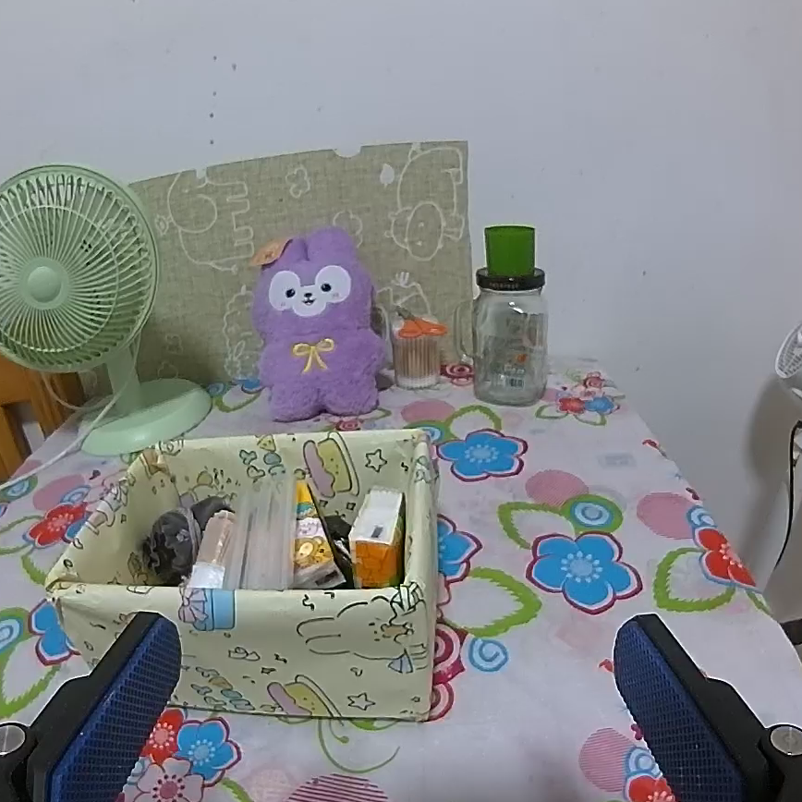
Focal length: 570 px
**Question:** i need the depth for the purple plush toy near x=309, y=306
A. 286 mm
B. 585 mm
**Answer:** B

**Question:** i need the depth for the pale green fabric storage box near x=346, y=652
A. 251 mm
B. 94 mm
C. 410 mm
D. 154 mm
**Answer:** A

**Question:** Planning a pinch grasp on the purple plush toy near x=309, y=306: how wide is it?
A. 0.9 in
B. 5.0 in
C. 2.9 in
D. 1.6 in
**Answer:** B

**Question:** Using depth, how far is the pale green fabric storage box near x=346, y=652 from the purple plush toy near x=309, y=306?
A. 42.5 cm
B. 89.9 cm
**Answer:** A

